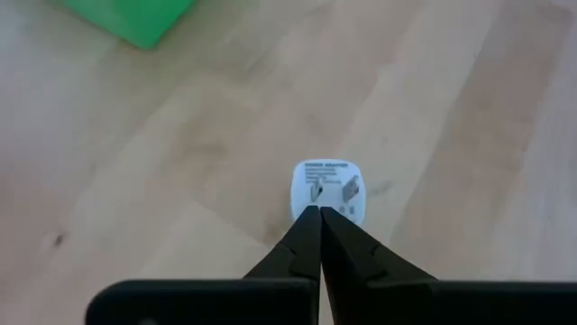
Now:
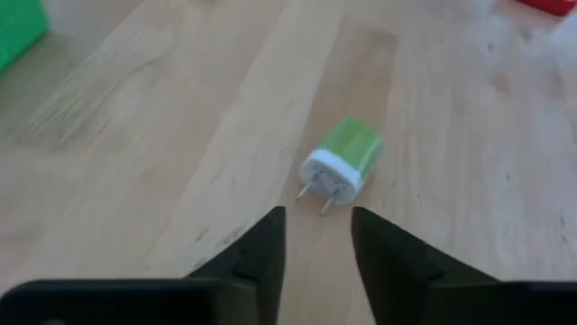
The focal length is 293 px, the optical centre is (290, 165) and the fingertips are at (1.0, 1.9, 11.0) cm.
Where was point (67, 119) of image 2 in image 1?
[244, 53]
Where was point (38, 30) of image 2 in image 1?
out of view
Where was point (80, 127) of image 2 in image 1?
[256, 63]
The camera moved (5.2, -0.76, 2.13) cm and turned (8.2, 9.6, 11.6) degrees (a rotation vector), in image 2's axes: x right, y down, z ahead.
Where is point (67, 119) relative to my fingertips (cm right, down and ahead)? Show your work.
Same point in image 1: (244, 53)
Lens distortion: small
Without the rotation = (244, 53) rotated by (-8.2, -9.6, -11.6) degrees = (177, 111)
Shift in x = 177 - 67 = 110 px
Pixels from centre = 177 - 290 = -113 px
Depth = (focal length * move right - pixels from centre * move ahead) / shift = (293 * 5.2 - (-113) * 2.13) / 110 = (1523.6 - (-240.69)) / 110 = 1764.29 / 110 = 16.0 cm
Right of the camera ~ -12.4 cm
Down from the camera ~ -2.5 cm
From the fingertips = (right, down, depth) - fingertips = (-12.4, -2.5, 16.0) - (1.0, 1.9, 11.0) = (-13.4, -4.4, 5.0) cm
Between the fingers? no
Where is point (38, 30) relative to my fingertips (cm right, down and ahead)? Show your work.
Same point in image 1: out of view, so can't triangulate
Depth by eye ~ 17.3 cm
Right of the camera ~ -15.1 cm
Down from the camera ~ -8.1 cm
From the fingertips = (right, down, depth) - fingertips = (-15.1, -8.1, 17.3) - (1.0, 1.9, 11.0) = (-16.1, -10.0, 6.3) cm
Between the fingers? no
